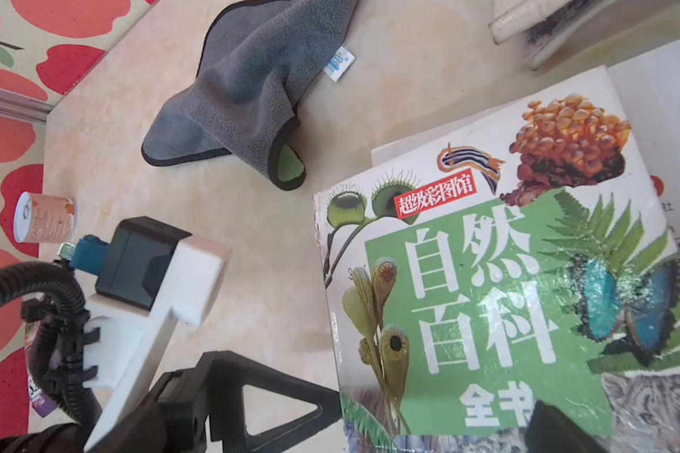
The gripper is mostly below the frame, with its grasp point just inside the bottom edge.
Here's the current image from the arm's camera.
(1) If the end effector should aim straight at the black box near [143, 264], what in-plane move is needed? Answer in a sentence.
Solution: Adjust 8 cm left and 0 cm up.
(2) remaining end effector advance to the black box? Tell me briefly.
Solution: 6 cm.
